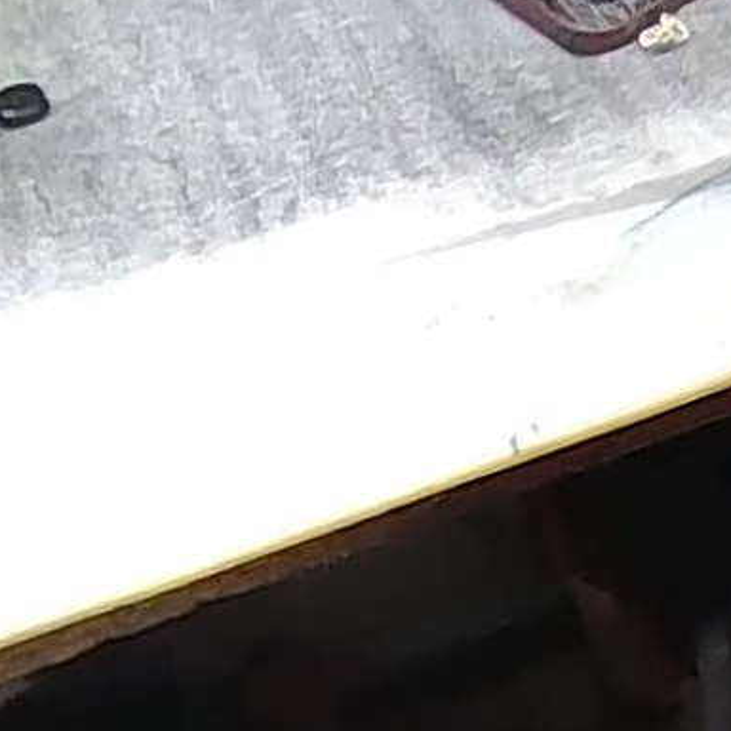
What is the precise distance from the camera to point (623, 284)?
0.39 metres

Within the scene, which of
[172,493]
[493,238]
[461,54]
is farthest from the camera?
[461,54]

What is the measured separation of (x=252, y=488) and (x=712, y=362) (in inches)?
5.16

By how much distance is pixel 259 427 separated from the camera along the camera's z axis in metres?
0.36

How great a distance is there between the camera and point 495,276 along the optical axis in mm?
383

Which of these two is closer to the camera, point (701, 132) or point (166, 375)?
point (166, 375)

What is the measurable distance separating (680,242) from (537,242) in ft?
0.14

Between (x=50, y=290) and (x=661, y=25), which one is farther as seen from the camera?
(x=661, y=25)

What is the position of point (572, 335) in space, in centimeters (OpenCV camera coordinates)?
(5.7, -0.8, 37.5)

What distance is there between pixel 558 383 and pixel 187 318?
0.10 m

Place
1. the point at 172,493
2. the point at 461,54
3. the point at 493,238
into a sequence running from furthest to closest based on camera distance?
1. the point at 461,54
2. the point at 493,238
3. the point at 172,493

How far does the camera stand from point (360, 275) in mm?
383

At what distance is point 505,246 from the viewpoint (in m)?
0.39

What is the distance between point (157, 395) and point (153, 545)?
0.04 metres

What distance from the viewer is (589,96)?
428 millimetres

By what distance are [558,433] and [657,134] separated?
0.11m

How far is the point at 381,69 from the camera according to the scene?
43.3 cm

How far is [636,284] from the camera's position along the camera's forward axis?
0.39 metres

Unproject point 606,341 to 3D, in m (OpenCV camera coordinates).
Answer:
(0.067, -0.007, 0.376)

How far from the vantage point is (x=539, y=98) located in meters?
0.43

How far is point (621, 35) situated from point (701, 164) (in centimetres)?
6.7

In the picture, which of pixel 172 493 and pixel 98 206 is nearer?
pixel 172 493

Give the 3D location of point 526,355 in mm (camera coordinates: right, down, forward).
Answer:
(44, -3, 370)
